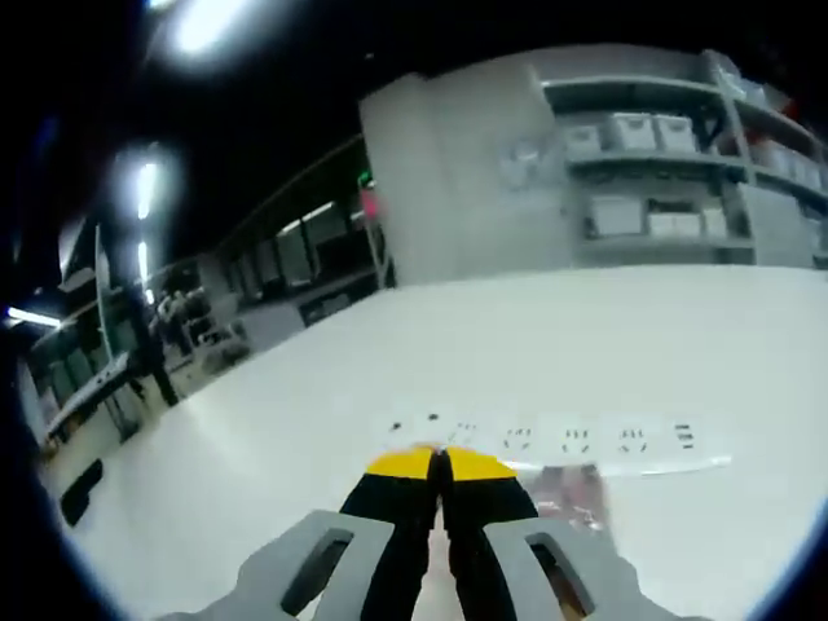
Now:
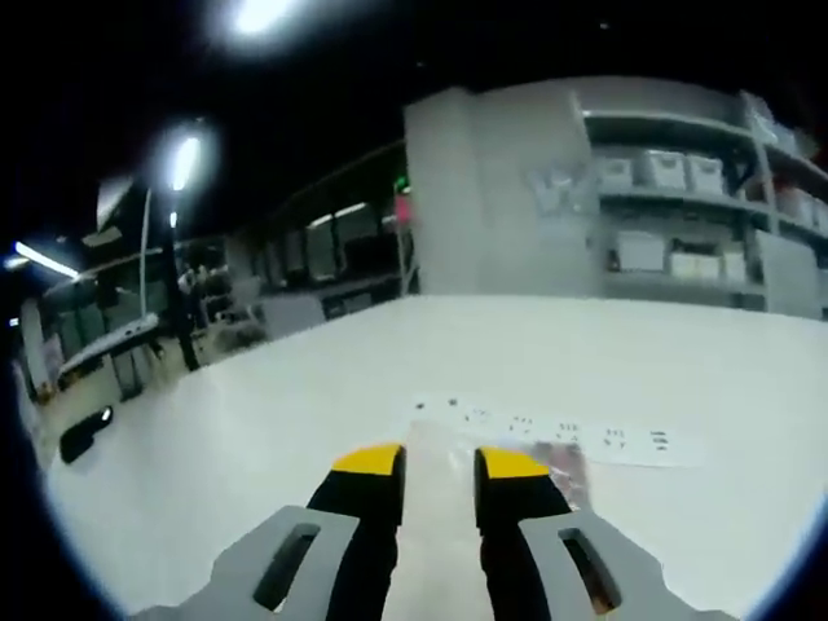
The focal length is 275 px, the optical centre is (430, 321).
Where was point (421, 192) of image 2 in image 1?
[385, 183]
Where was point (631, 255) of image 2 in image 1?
[608, 220]
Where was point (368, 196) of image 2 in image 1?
[332, 195]
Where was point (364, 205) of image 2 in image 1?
[331, 204]
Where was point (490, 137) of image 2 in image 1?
[450, 120]
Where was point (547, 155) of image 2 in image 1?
[510, 131]
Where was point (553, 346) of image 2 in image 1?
[542, 329]
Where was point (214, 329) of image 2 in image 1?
[199, 352]
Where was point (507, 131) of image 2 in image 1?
[467, 111]
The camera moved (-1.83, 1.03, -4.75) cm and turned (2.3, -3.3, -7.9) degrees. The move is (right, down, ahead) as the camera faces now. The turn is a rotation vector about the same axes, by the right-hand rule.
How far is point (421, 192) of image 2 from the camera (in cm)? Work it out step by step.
Match in image 1: (385, 183)
Lens distortion: too large to triangulate
Estimated depth ≈ 269.6 cm
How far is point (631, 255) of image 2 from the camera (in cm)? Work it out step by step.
Match in image 1: (608, 220)
Lens distortion: too large to triangulate
Estimated depth ≈ 174.8 cm
